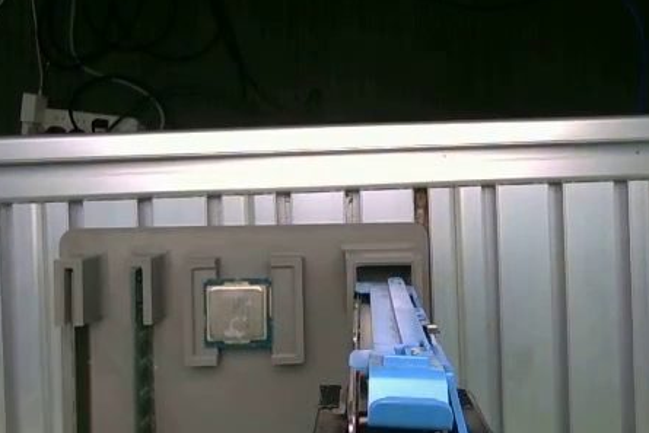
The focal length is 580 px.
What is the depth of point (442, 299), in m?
0.338
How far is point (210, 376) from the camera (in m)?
0.324
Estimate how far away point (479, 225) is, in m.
0.339
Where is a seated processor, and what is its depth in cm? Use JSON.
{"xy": [236, 312], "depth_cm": 31.3}
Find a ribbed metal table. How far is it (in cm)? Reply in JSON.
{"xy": [626, 267], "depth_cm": 34.3}
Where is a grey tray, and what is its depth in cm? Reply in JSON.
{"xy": [321, 247], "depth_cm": 32.7}
